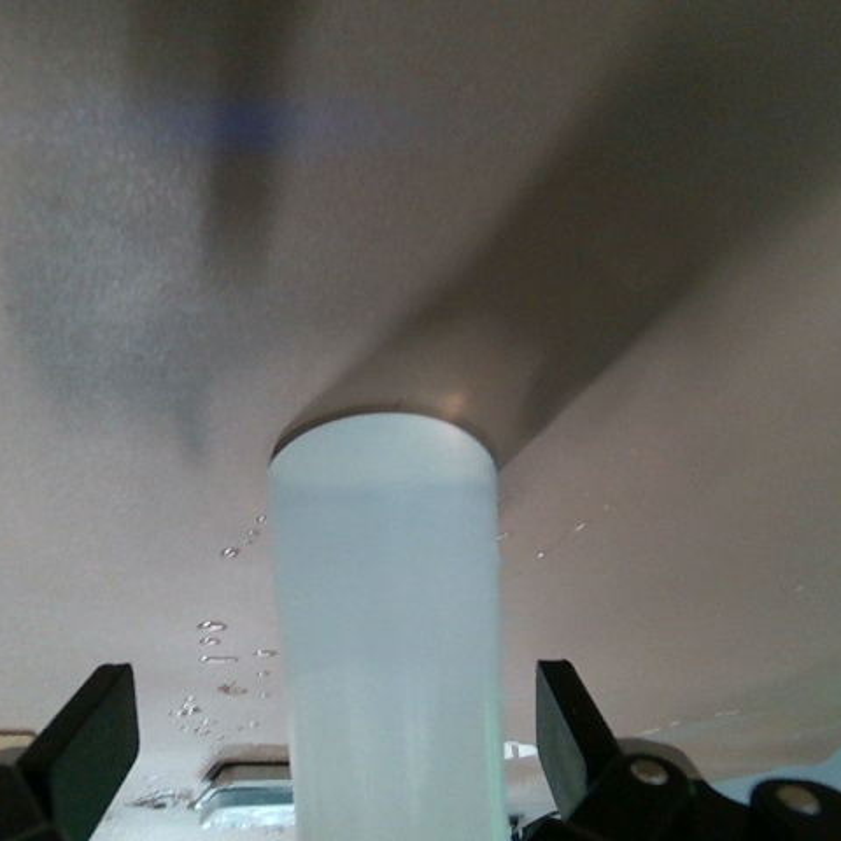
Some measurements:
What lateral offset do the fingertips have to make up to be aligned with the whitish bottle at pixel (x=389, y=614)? Measured left/right from the fingertips, the whitish bottle at pixel (x=389, y=614) sits 13 millimeters to the right.
